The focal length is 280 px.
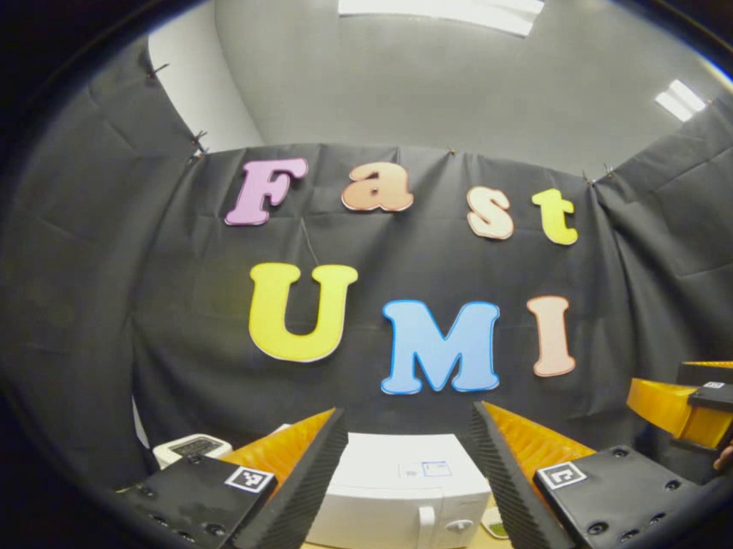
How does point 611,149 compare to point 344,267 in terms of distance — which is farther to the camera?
point 611,149

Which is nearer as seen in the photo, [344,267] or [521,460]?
[521,460]

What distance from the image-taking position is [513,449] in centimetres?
7.9

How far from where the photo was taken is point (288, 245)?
2.951 ft

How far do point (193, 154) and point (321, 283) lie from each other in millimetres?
1055

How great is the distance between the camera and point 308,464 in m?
0.08

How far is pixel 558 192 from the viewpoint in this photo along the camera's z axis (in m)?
0.93

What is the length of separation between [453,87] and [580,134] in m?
1.25

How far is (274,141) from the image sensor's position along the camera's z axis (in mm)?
2442

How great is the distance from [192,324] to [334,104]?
7.272 feet

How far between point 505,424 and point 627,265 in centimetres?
116.7

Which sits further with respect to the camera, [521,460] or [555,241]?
[555,241]

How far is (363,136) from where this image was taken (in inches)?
91.67

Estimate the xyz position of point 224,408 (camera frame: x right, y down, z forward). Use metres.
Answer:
(-0.459, 0.455, 0.668)

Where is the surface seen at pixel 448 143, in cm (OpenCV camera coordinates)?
(72.5, -141.7, 222.6)

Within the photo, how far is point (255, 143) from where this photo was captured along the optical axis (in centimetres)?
229.1

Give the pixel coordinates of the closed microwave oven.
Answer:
(404,498)

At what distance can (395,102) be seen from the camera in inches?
73.87
